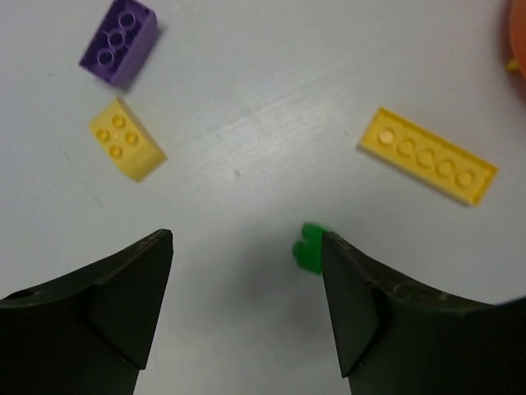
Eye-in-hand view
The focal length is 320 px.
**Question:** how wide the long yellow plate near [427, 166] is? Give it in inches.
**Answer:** 1.3 inches

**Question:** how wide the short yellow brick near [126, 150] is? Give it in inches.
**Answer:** 1.3 inches

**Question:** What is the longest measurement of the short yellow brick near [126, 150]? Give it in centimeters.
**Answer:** 5.8 centimeters

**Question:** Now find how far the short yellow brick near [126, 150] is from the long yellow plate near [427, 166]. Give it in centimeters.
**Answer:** 22.4 centimeters

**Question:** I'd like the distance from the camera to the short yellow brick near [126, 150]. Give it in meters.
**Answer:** 0.245 meters

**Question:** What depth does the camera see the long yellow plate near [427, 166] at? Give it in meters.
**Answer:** 0.232 meters

